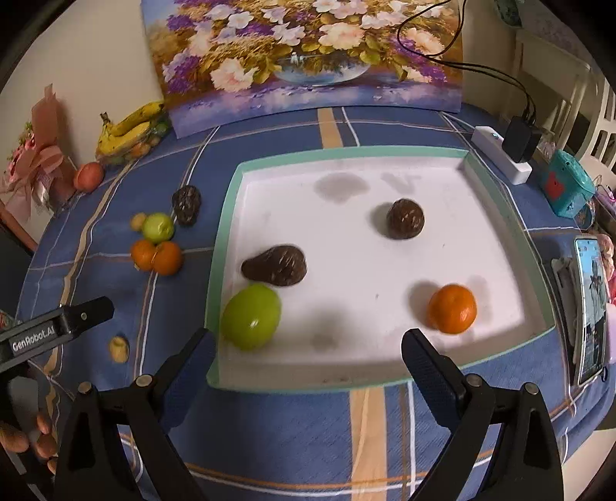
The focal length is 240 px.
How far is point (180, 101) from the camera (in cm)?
32.7
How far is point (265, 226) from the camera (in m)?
0.230
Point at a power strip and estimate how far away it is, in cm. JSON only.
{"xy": [486, 138], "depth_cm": 25.3}
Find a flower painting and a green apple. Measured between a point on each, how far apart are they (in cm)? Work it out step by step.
Flower painting: pixel (231, 68), depth ≈ 29.4 cm
Green apple: pixel (251, 317), depth ≈ 15.2 cm
Offset across the image ≈ 39.1 cm
Depth offset = 29.4 - 15.2 = 14.2 cm
Distance = sqrt(offset across the image^2 + depth offset^2) = sqrt(39.1^2 + 14.2^2) = 41.6 cm
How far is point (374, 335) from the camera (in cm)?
16.7
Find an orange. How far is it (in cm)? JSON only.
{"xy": [452, 306], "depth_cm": 13.8}
